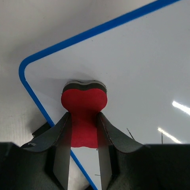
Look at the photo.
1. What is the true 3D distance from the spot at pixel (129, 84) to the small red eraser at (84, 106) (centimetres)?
4.7
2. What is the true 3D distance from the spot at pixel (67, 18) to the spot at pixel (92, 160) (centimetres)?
17.9
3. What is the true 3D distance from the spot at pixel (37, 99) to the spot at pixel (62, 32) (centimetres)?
8.2
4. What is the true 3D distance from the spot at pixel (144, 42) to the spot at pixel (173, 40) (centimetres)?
2.4
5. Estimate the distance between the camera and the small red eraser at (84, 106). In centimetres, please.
13.5
